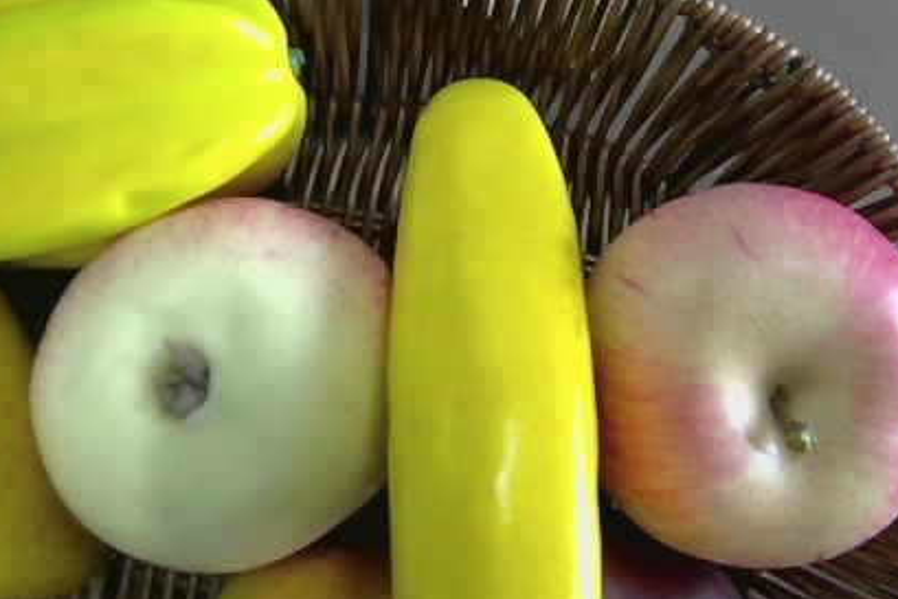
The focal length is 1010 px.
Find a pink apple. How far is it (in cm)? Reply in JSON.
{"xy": [769, 341], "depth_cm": 19.8}
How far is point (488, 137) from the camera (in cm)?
22.2
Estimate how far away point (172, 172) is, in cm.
20.8
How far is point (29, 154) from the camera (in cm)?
20.4
